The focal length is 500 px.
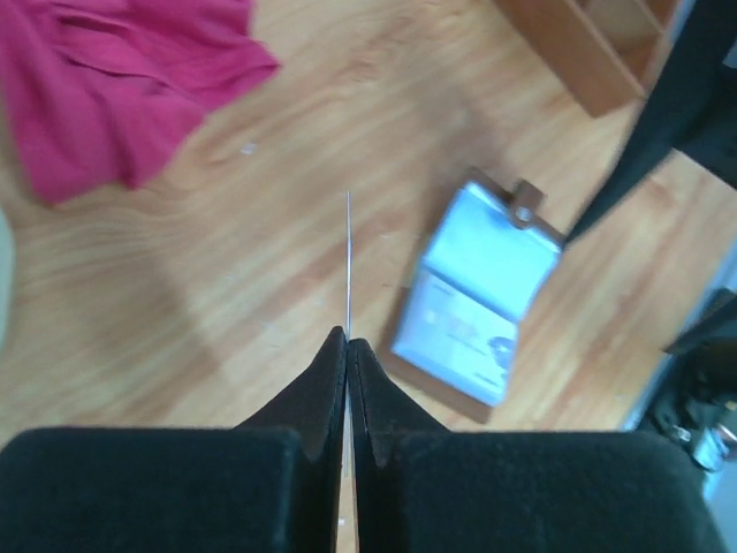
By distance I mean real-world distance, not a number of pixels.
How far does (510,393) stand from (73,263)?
11.87 inches

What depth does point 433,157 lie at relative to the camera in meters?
0.373

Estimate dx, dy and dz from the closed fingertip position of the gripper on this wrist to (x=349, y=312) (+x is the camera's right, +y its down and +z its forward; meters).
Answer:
(-0.007, 0.003, 0.168)

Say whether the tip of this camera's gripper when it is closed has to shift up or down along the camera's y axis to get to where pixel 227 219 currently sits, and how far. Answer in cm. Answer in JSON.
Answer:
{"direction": "up", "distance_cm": 5.3}

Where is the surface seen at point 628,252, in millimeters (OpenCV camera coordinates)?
(245, -22, 476)

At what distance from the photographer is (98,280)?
248mm

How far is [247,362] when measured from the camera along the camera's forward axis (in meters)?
0.280

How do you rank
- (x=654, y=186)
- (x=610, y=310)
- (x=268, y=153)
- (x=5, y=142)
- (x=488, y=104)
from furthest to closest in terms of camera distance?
(x=654, y=186), (x=610, y=310), (x=488, y=104), (x=268, y=153), (x=5, y=142)

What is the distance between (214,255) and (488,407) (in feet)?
0.708

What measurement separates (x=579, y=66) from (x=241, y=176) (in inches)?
12.84

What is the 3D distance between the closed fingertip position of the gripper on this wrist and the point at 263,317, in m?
0.151

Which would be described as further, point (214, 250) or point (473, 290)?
point (473, 290)

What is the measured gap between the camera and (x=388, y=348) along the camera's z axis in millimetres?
327

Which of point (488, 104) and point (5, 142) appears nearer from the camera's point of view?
point (5, 142)

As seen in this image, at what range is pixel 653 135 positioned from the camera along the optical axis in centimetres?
19.9

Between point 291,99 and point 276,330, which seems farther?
point 291,99

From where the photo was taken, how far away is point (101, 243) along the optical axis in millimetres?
252

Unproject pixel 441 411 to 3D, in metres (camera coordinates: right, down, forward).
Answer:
(0.050, 0.093, 0.341)

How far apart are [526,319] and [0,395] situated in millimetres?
342

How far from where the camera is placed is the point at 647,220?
0.500 metres

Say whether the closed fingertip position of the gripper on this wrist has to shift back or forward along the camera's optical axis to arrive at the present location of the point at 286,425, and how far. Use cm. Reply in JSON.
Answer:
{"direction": "back", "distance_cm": 7.0}

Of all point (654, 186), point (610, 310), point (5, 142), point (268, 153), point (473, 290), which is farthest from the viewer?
point (654, 186)

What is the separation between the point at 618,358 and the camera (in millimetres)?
445

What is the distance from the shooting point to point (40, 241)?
0.238m

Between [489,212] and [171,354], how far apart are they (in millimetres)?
227

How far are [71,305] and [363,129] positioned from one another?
212 mm

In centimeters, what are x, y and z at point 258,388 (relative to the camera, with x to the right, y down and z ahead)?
(-6.3, 6.4, 28.1)
